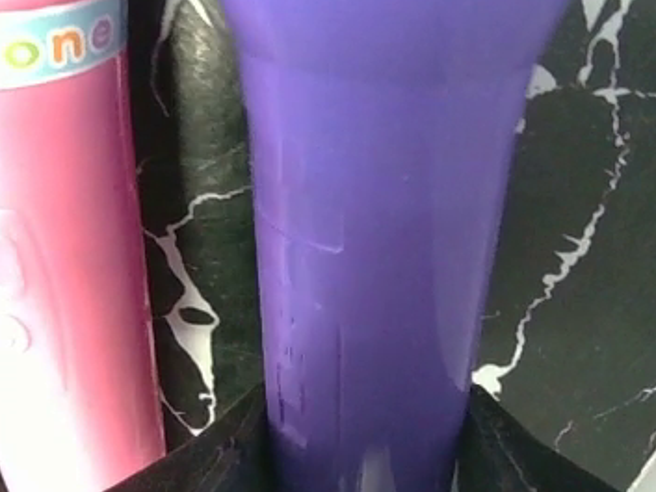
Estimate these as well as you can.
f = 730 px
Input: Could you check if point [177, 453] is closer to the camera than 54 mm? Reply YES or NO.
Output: NO
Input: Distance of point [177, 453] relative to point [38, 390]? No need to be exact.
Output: 29 mm
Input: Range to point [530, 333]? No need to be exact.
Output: 158 mm
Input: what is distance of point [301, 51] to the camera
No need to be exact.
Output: 79 mm
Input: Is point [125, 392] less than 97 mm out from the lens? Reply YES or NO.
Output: NO
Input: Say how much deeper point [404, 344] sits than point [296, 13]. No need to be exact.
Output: 24 mm
